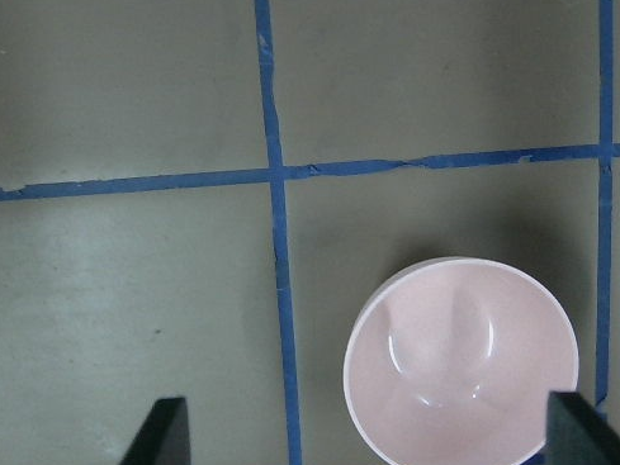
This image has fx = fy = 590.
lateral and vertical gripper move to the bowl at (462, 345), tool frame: right: 92 millimeters, down: 77 millimeters
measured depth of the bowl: 434 millimeters
